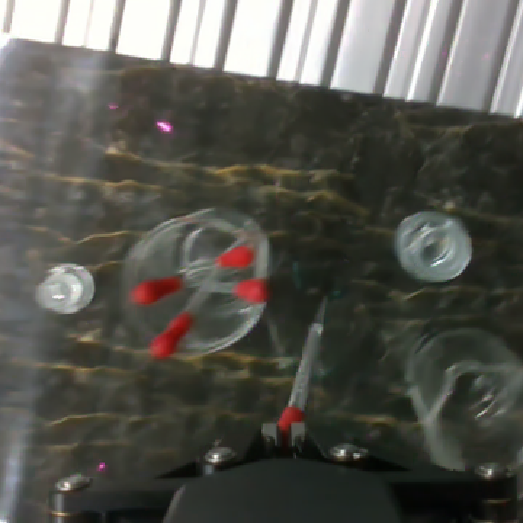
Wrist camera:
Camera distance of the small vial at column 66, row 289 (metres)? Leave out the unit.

0.499

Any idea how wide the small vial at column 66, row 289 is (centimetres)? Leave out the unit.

4.3

